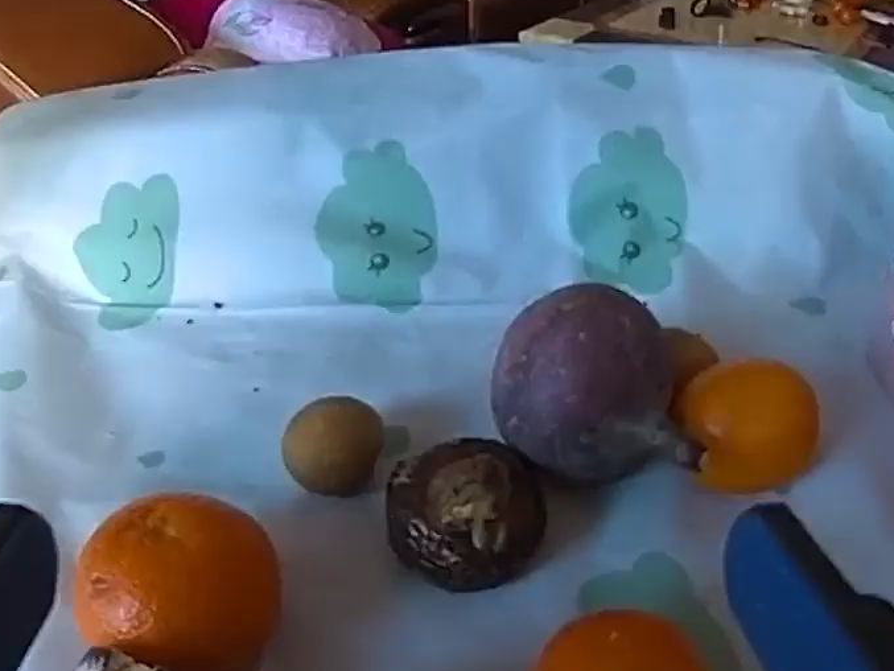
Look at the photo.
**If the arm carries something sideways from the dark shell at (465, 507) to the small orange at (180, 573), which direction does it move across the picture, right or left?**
Left.

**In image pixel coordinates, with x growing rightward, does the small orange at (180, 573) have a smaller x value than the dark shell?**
Yes.

